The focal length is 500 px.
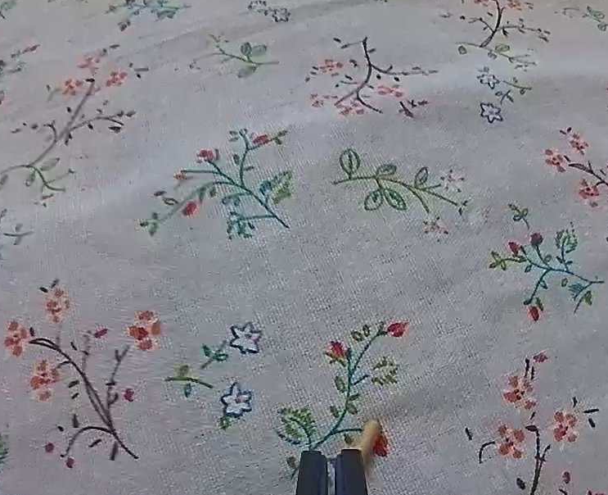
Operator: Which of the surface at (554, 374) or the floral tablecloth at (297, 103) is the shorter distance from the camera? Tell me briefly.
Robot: The surface at (554, 374), by the look of it.
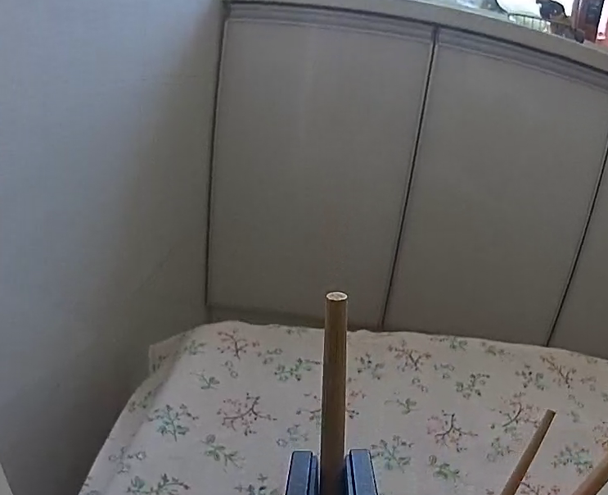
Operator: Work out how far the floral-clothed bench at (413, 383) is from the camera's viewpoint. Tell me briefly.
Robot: Maybe 523 mm.
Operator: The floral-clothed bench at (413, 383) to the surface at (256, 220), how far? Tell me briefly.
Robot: The distance is about 618 mm.
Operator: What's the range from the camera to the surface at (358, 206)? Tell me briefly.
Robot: It's about 1027 mm away.
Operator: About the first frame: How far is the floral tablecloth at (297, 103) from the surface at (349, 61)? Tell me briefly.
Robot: About 34 mm apart.
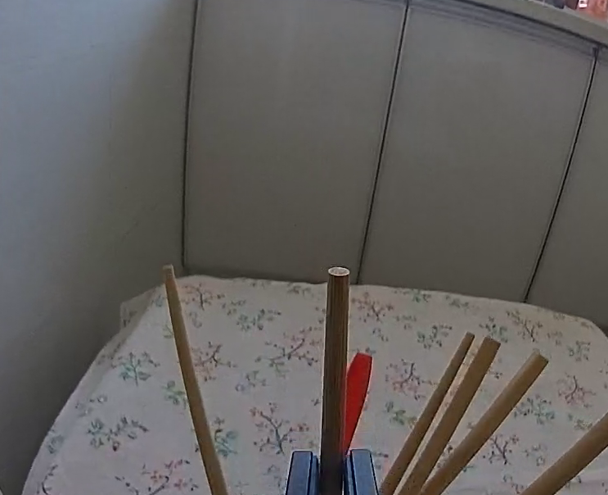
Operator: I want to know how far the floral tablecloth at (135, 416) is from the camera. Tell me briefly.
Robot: It's 388 mm away.
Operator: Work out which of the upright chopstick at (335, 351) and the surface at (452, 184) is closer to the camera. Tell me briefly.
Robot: The upright chopstick at (335, 351) is nearer the lens.
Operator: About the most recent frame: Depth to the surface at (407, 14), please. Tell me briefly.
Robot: Looks like 896 mm.
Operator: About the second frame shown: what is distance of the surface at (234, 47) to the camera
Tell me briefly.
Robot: Its depth is about 942 mm.
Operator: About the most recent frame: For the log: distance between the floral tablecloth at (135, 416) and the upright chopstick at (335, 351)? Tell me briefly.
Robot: They're about 325 mm apart.
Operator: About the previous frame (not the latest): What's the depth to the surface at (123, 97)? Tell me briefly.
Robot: It's about 585 mm away.
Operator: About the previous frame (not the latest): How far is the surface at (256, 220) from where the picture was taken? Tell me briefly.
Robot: It's roughly 1064 mm from the lens.
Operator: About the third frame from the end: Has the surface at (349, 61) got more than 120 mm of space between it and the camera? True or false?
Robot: true
